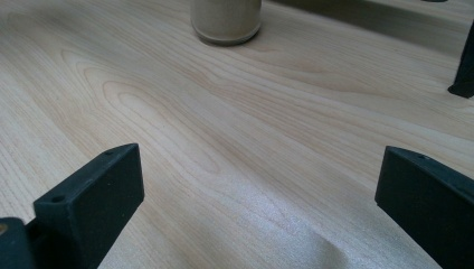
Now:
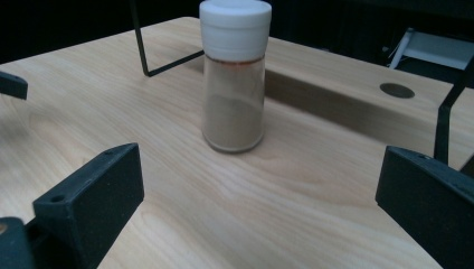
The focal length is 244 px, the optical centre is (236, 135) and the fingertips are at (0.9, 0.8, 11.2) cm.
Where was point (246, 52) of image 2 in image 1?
out of view
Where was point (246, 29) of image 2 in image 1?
out of view
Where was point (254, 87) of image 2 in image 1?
out of view
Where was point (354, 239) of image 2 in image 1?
[355, 120]
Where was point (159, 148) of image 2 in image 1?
[144, 41]
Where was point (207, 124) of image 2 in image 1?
[195, 13]
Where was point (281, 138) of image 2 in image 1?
[281, 34]
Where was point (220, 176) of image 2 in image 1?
[208, 64]
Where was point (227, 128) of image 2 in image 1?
[216, 16]
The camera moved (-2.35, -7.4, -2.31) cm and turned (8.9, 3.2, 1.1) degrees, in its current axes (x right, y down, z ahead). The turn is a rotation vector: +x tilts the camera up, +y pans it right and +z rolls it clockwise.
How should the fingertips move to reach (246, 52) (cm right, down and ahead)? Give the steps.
Match in image 1: out of view, so can't triangulate
Estimated depth ~ 22.9 cm
Right of the camera = (x - centre x) * depth / focal length = (246 - 236) * 22.9 / 244 = 0.9 cm
Down from the camera = (y - centre y) * depth / focal length = (52 - 135) * 22.9 / 244 = -7.8 cm
From the fingertips = (right, down, depth) - fingertips = (0.9, -7.8, 22.9) - (0.9, 0.8, 11.2) = (0.0, -8.6, 11.7) cm
Between the fingers? no
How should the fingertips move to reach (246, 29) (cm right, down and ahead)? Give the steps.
Match in image 1: out of view, so can't triangulate
Estimated depth ~ 21.6 cm
Right of the camera = (x - centre x) * depth / focal length = (246 - 236) * 21.6 / 244 = 0.9 cm
Down from the camera = (y - centre y) * depth / focal length = (29 - 135) * 21.6 / 244 = -9.4 cm
From the fingertips = (right, down, depth) - fingertips = (0.9, -9.4, 21.6) - (0.9, 0.8, 11.2) = (0.0, -10.2, 10.4) cm
Between the fingers? no
